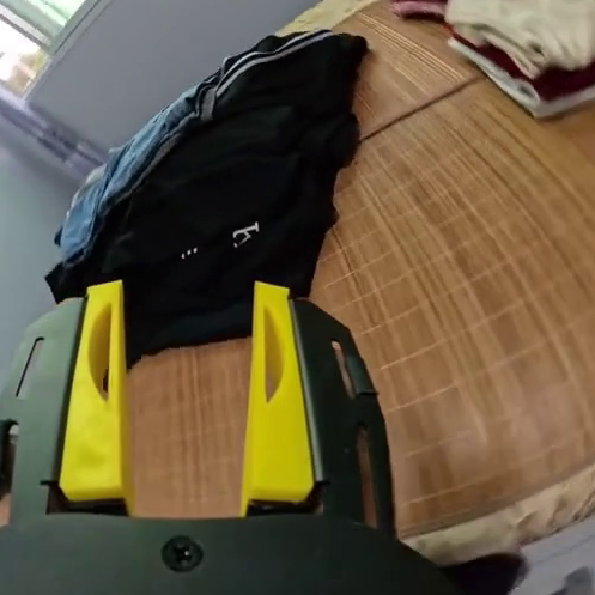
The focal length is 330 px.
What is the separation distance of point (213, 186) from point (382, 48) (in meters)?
0.86

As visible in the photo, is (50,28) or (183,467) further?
(50,28)

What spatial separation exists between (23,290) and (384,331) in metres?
2.34

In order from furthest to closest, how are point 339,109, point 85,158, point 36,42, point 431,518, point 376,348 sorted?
point 85,158
point 36,42
point 339,109
point 376,348
point 431,518

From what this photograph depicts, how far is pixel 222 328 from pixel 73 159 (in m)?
2.91

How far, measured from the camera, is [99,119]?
2.41 m

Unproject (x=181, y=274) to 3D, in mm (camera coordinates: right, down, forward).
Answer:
(-321, -66, 886)

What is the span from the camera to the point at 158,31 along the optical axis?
1972 millimetres

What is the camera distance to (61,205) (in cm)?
242.7

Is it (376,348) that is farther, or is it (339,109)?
(339,109)

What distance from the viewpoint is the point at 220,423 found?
0.73 meters

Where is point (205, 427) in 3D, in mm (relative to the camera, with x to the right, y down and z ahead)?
(-208, 316, 740)

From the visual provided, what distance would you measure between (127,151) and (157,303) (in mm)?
585

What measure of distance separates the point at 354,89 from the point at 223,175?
22.81 inches

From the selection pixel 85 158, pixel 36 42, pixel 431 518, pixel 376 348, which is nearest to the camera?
pixel 431 518

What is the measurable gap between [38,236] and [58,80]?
1449 millimetres

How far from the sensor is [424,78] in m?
0.89

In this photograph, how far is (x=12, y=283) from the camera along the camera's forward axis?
170.8 cm

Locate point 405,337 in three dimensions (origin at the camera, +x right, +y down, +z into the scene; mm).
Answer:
(213, 74, 651)

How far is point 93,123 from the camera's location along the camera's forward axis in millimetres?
2426

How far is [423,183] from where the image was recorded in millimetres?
771

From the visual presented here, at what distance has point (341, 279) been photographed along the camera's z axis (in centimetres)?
77.2

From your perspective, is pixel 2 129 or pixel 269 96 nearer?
pixel 269 96
